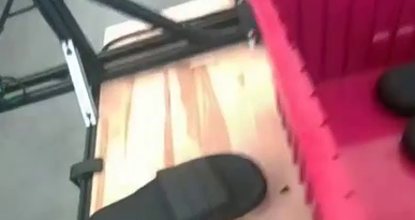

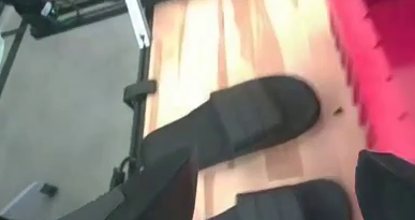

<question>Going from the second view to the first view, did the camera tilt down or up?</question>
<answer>Up</answer>
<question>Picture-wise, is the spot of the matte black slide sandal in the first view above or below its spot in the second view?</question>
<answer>Below</answer>
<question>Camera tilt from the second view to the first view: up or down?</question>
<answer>Up</answer>
